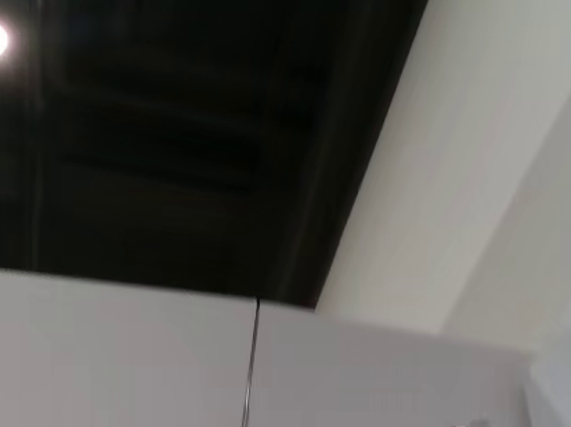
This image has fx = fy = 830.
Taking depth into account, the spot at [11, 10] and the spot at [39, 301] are 2.09 metres apart.
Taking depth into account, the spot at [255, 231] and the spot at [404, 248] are 1.33 metres apart.
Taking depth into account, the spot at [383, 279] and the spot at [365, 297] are 0.17 metres apart.
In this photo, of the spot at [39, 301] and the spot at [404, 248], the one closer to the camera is the spot at [39, 301].
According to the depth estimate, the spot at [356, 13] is 2.24 metres from the camera.
